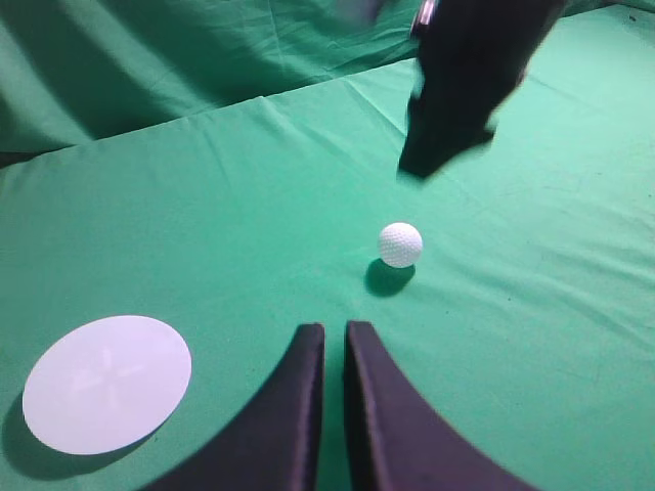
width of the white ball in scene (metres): 0.037
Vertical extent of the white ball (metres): 0.038
